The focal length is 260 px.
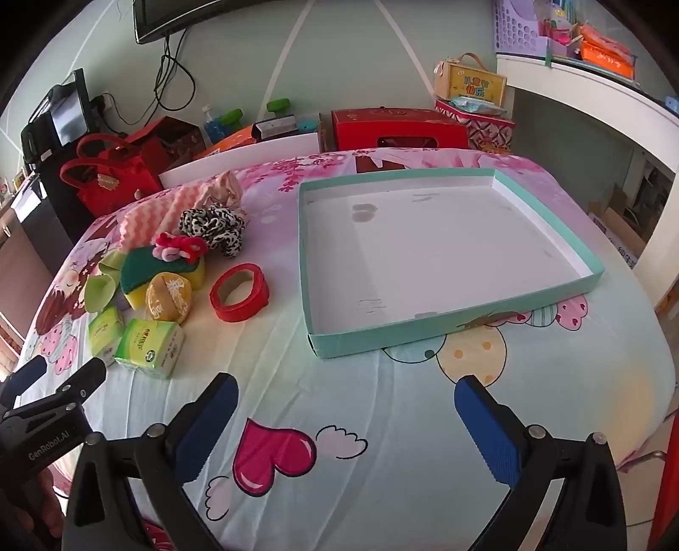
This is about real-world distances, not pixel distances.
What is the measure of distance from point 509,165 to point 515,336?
1.376 ft

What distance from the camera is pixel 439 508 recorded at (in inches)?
4.22

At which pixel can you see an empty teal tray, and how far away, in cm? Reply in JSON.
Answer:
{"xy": [450, 326], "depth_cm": 17.3}

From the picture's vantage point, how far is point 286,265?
0.250 m

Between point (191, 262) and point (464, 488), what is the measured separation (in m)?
0.288

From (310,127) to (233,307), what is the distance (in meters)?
0.642

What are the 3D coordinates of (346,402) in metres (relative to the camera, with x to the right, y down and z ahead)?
(0.002, 0.066, 0.159)

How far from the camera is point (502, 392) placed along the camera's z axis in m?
0.148

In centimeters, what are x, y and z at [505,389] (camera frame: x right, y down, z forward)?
(11.3, 6.3, 14.9)

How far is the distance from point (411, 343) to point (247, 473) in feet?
0.471

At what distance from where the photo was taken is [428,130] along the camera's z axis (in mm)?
513

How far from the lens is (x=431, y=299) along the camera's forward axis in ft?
0.673

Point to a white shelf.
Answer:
(594,93)

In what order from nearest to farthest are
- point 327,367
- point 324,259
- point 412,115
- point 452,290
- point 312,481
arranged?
1. point 312,481
2. point 327,367
3. point 452,290
4. point 324,259
5. point 412,115

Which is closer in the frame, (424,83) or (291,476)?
(291,476)

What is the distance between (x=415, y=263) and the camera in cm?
23.3

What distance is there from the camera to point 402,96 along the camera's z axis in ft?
2.093

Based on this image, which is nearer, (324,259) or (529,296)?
(529,296)

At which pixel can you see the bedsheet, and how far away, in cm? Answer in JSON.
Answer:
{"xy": [382, 424], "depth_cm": 14.7}

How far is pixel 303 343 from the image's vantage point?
0.191m
